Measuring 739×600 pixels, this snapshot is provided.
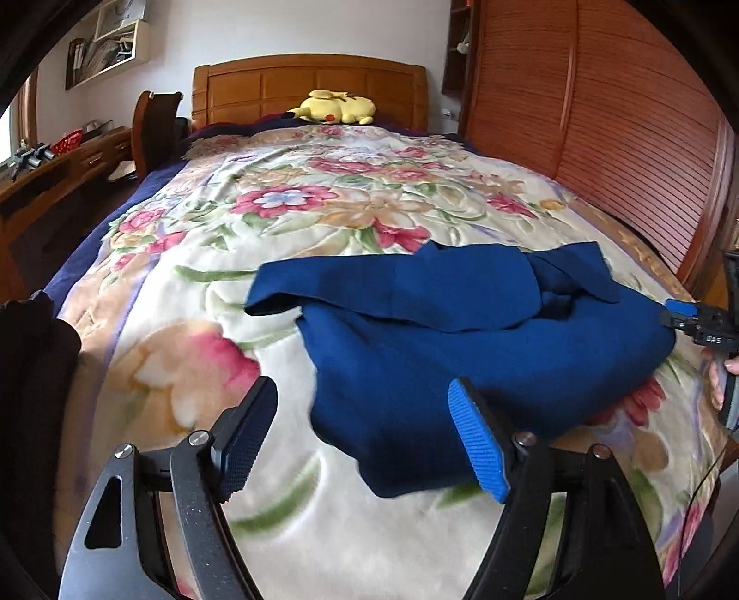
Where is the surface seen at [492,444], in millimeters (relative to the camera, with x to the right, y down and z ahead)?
(38, 39, 71)

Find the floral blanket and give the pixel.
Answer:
[287,222]

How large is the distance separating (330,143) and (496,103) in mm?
891

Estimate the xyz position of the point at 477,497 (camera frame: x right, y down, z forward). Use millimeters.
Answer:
(78, 126, 150)

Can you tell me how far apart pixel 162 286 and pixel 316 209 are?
0.279 m

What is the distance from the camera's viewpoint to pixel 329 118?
3.903ft

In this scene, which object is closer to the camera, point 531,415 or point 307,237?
point 531,415

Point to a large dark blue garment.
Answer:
[462, 333]

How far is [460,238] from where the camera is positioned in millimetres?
426

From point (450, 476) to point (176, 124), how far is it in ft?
5.374

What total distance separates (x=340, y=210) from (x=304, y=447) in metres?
0.394

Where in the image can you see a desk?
[56,171]

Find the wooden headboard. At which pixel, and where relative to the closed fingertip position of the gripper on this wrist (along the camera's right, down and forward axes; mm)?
(310,79), offset (-295, -1348, 1068)

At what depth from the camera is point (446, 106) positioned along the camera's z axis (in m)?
1.544

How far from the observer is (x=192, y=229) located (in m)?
0.395

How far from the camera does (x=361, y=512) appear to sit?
14.2 cm

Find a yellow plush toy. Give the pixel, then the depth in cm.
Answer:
[335,109], 117.9 cm

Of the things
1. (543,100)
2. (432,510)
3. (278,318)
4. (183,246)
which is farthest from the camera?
(543,100)

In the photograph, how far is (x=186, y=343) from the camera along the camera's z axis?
223 millimetres

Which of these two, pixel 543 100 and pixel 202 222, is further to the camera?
pixel 543 100

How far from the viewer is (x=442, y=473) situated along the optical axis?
0.456 feet

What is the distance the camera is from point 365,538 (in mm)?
129

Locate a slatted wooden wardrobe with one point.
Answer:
(624, 139)
